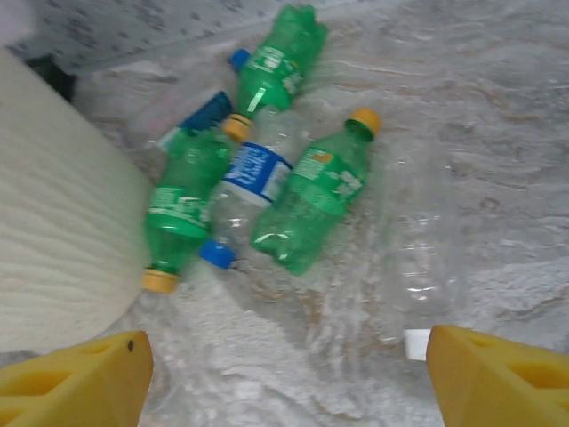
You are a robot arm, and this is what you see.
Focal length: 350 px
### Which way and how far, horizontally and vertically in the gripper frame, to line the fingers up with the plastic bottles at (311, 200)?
2.0 cm to the right, then 3.8 cm down.

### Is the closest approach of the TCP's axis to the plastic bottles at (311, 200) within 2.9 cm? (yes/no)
No.

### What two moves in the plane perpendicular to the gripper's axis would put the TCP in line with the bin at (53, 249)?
16.4 cm to the left, then 5.4 cm down.

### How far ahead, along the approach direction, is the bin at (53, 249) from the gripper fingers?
13.9 cm.

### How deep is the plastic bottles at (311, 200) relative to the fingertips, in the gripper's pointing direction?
18.8 cm.

